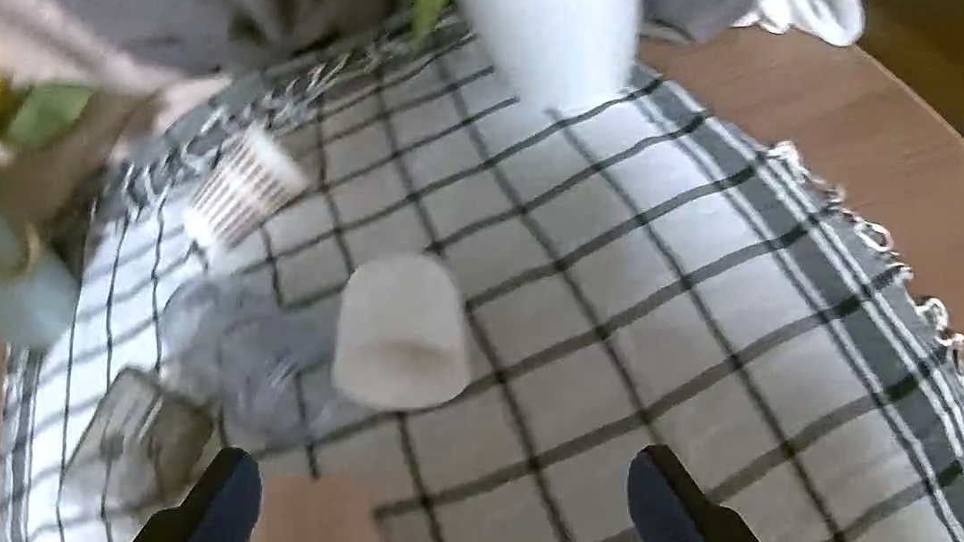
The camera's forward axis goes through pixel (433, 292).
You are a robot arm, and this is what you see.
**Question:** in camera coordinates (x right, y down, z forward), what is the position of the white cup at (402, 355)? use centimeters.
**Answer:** (-1.8, 2.4, 25.8)

